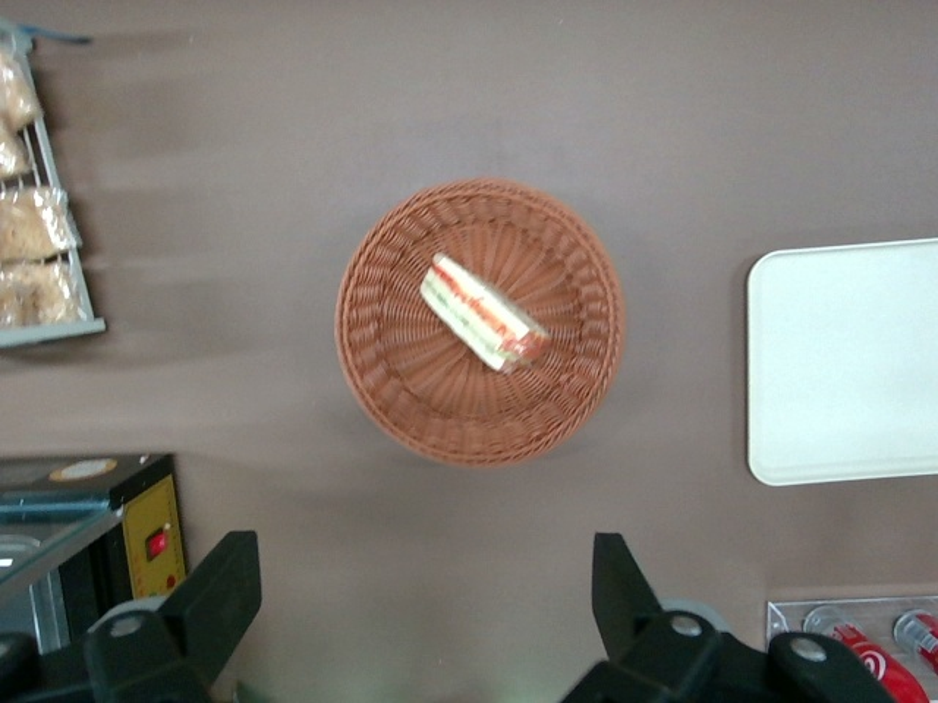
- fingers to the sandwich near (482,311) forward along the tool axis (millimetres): 371
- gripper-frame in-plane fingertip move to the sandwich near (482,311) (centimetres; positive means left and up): (-2, 4)
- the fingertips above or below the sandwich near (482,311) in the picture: below
